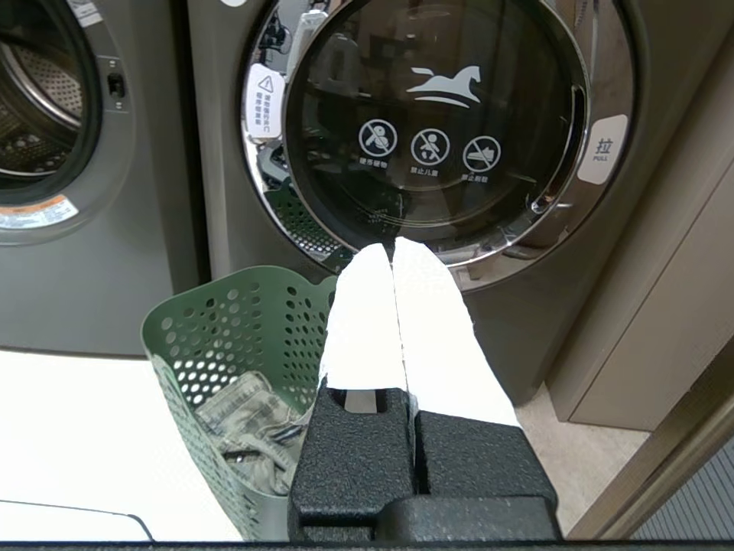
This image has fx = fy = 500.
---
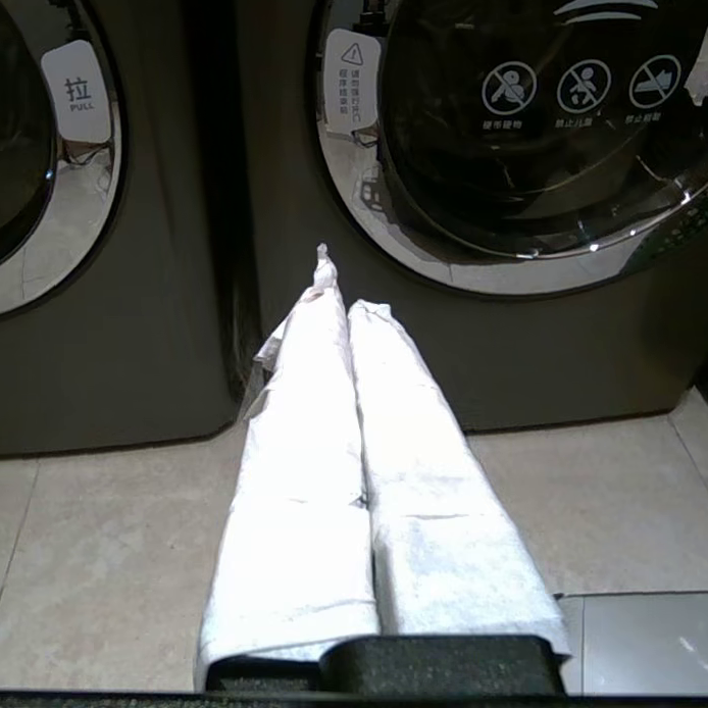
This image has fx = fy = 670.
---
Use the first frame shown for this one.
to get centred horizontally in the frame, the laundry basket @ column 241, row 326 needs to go right.
